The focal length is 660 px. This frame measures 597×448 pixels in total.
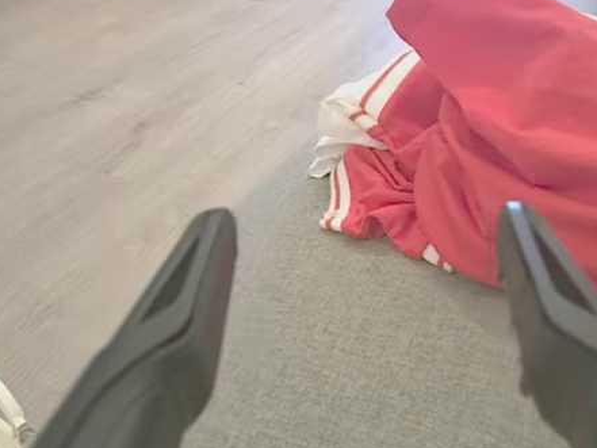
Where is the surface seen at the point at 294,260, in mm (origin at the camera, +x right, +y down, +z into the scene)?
(-1, 18, 334)

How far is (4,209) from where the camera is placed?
102.1 cm

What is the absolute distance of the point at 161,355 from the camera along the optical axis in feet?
0.270

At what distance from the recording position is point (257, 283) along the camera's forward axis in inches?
12.66

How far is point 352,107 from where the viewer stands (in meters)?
0.365

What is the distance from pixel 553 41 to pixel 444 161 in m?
0.072

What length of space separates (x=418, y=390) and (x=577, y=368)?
0.627 feet

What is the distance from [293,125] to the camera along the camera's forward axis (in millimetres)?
1247

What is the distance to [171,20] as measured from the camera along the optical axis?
5.568ft

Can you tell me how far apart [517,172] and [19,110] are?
1.186m

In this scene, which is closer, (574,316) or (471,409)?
(574,316)

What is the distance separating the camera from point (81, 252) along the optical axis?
93.8 cm

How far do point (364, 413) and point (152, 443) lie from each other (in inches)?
7.43

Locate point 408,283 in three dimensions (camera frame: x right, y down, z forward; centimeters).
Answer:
(5.1, 2.8, 30.8)

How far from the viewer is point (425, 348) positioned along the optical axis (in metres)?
0.276

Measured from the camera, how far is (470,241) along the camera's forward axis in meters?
0.288

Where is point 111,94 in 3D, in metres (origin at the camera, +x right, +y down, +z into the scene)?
(-0.370, -0.261, 1.341)

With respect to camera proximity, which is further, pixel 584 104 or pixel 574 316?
pixel 584 104

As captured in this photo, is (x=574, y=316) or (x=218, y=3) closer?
(x=574, y=316)

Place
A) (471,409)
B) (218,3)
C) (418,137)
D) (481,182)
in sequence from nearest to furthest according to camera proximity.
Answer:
(471,409) → (481,182) → (418,137) → (218,3)

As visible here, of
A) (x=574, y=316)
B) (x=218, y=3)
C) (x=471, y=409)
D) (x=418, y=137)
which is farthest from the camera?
(x=218, y=3)

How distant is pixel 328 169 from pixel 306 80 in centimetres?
106.3

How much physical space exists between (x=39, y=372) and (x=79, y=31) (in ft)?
3.542
